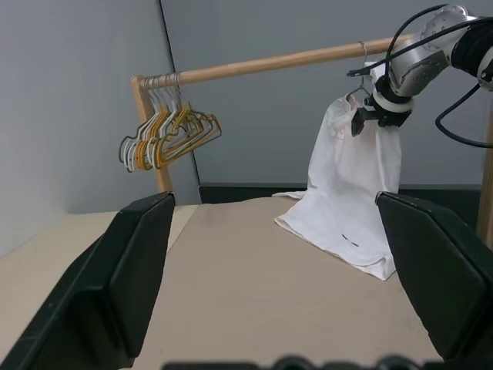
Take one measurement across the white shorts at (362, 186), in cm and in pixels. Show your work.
True size ≈ 24.3 cm
Edge pixels: (323, 250), (398, 129)
Size in pixels = √((398 − 323)² + (250 − 129)²) = 142 px
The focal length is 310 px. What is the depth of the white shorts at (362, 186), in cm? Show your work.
Distance from the camera = focal length × true size / size in pixels = 310 × 24.3 / 142 = 53.0 cm
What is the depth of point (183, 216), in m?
0.69
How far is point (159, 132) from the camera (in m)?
0.66
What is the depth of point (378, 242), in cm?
47.8
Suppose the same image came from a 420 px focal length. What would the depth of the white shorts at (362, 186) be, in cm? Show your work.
Distance from the camera = focal length × true size / size in pixels = 420 × 24.3 / 142 = 71.9 cm
